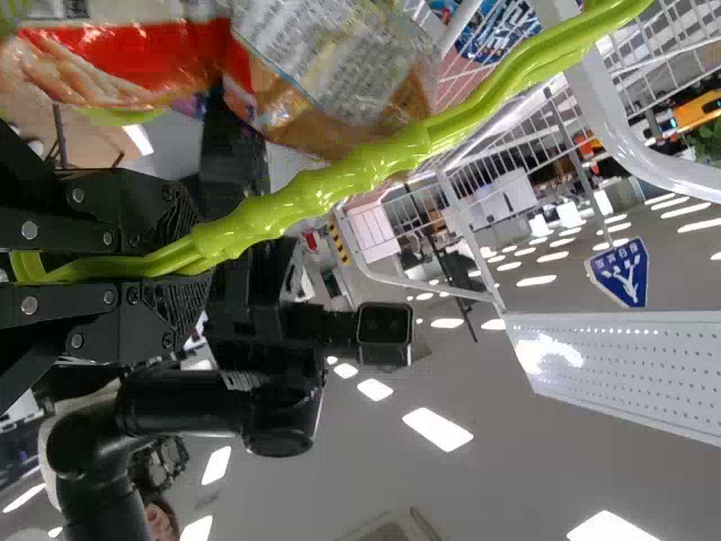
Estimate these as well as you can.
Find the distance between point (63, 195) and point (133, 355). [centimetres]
The distance is about 5.3 centimetres.
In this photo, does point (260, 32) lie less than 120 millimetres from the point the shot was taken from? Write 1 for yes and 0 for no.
0
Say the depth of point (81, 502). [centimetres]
Estimated at 50.1 centimetres.
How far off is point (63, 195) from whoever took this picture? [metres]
Around 0.128 metres.
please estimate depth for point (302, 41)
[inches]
I'd say 7.0 inches.
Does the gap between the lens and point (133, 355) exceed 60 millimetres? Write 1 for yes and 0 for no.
1
